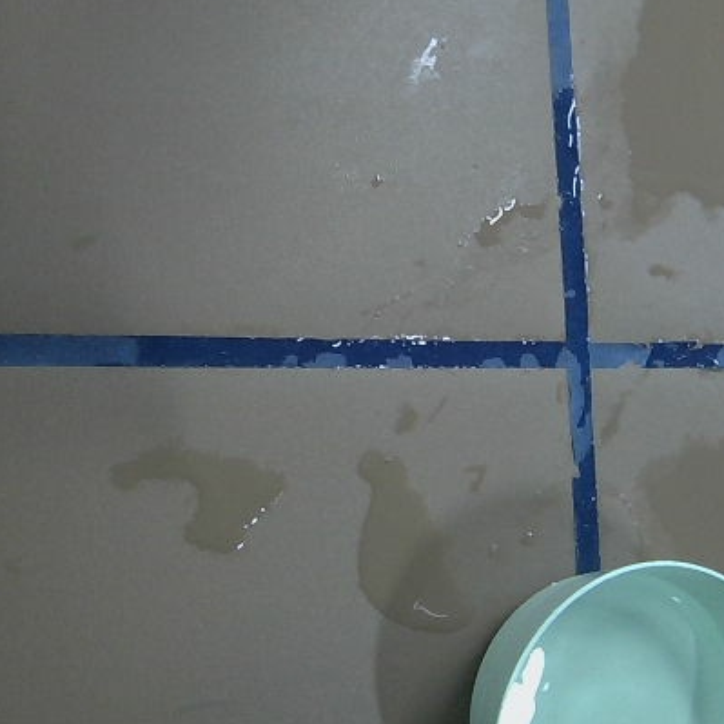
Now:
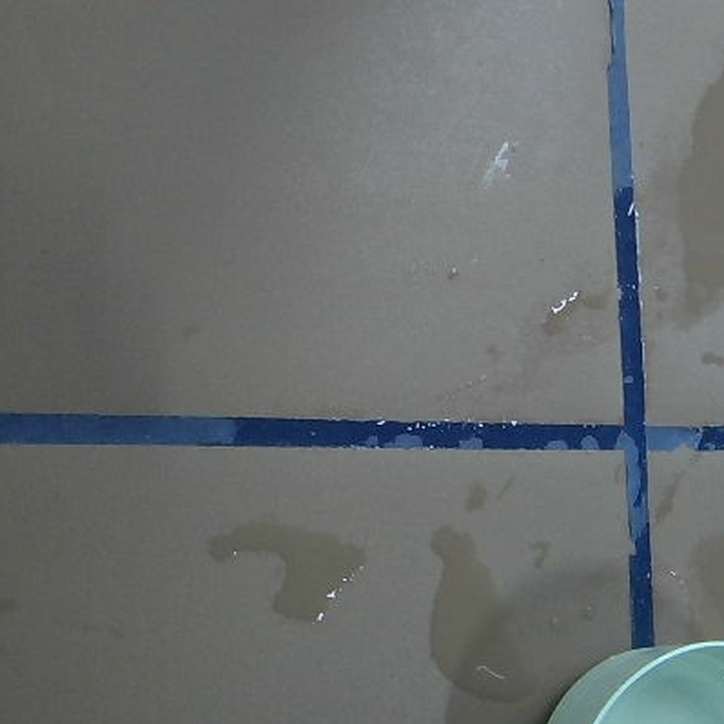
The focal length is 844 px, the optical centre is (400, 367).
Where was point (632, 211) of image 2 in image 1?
[573, 114]
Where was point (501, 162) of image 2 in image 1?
[429, 60]
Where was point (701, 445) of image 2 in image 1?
[649, 362]
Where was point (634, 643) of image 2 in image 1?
[578, 569]
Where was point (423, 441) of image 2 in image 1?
[347, 360]
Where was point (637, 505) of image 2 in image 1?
[581, 426]
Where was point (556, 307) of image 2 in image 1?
[491, 216]
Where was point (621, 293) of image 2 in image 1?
[561, 201]
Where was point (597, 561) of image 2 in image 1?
[539, 485]
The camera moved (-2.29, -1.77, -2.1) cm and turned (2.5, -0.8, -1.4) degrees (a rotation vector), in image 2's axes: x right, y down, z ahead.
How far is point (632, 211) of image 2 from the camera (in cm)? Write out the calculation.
Same point in image 1: (573, 114)
Lens distortion: small
With the camera's turn undone = (573, 114) rotated by (-2.5, 0.8, 1.4) degrees = (589, 157)
Shift in y = 157 - 211 = -54 px
Pixels from centre = 157 - 367 = -210 px
Depth = (focal length · move down - pixels from centre · move ahead) / shift = (844 · (-1.77) - (-210) · (-2.1)) / (-54) = (-1493.88 - 441) / (-54) = -1934.88 / (-54) = 35.8 cm
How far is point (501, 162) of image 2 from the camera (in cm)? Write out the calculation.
Same point in image 1: (429, 60)
Lens distortion: small
With the camera's turn undone = (429, 60) rotated by (-2.5, 0.8, 1.4) degrees = (447, 102)
Shift in y = 102 - 162 = -60 px
Pixels from centre = 102 - 367 = -265 px
Depth = (focal length · move down - pixels from centre · move ahead) / shift = (844 · (-1.77) - (-265) · (-2.1)) / (-60) = (-1493.88 - 556.5) / (-60) = -2050.38 / (-60) = 34.2 cm
